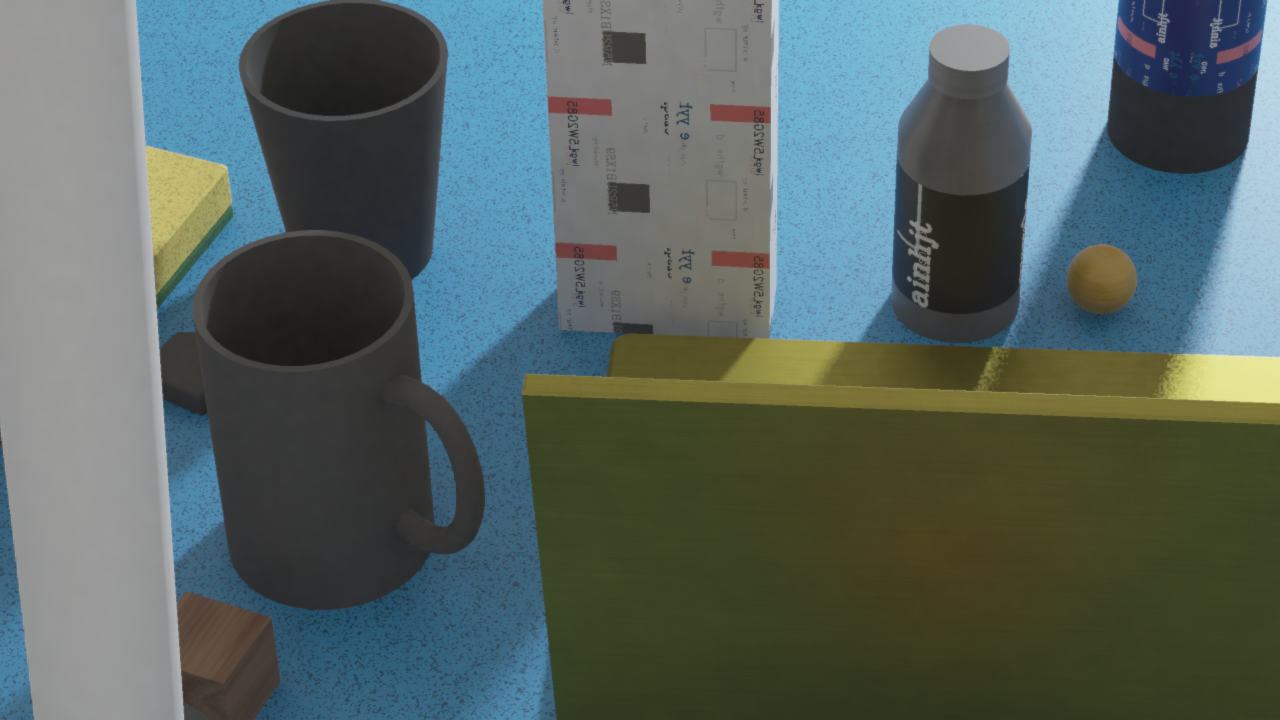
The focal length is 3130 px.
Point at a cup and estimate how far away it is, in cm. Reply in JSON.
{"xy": [358, 153], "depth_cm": 120.0}
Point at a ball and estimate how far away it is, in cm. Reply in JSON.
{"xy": [1101, 279], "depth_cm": 122.0}
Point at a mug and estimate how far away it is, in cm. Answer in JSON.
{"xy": [327, 427], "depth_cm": 106.8}
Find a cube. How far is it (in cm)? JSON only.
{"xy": [225, 658], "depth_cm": 106.1}
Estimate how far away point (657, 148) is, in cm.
117.3
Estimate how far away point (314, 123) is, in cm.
118.8
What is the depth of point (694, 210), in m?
1.191
